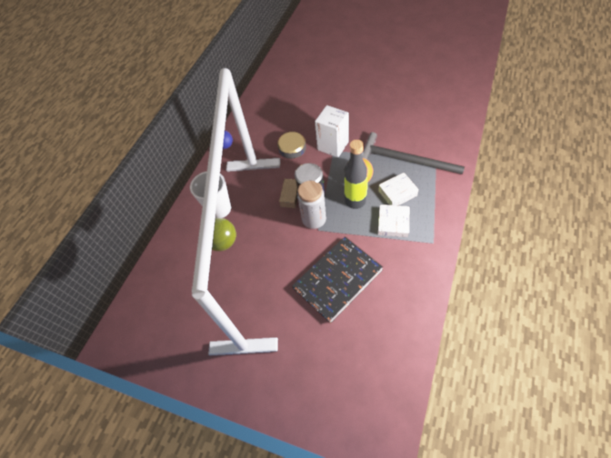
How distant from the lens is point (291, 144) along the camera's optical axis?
126.1cm

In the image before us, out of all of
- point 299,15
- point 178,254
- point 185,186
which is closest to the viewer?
point 178,254

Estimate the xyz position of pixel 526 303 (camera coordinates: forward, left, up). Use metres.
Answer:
(1.588, -0.870, -0.295)

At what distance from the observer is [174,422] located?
58.91 inches

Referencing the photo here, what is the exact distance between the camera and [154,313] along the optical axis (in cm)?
105.6

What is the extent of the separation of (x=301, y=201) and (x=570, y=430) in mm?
1214

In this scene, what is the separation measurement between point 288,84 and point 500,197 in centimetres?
108.9

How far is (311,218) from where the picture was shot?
1088 millimetres

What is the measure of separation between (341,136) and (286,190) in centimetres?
22.9

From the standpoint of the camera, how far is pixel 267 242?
1132 millimetres

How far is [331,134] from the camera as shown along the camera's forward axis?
3.897ft

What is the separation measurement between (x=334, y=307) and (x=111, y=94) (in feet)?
6.916

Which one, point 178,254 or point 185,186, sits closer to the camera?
point 178,254

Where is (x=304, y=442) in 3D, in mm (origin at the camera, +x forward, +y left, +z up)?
(873, 2, -448)

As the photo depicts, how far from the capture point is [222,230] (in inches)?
31.73

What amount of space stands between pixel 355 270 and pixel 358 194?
0.206m

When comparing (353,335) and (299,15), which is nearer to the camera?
(353,335)

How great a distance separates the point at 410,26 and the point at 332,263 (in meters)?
1.050

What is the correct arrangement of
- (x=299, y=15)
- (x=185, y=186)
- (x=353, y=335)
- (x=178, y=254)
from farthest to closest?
(x=299, y=15)
(x=185, y=186)
(x=178, y=254)
(x=353, y=335)

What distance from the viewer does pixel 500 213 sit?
1808 mm

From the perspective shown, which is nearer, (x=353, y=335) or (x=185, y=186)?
(x=353, y=335)

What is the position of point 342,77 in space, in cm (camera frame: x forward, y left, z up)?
(144.8, -13.0, 53.1)

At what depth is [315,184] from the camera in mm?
1042
